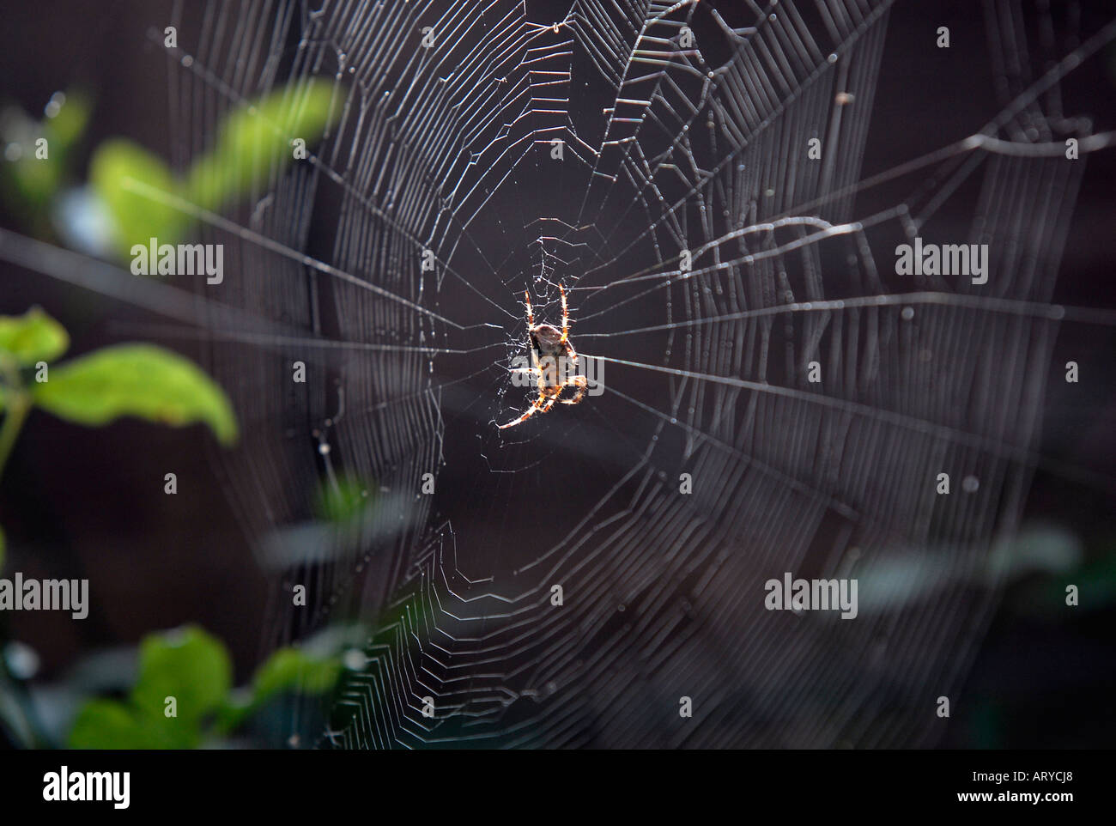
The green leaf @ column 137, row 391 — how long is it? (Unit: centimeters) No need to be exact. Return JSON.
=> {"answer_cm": 4}
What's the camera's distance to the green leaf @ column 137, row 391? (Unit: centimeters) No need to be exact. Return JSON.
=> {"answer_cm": 20}
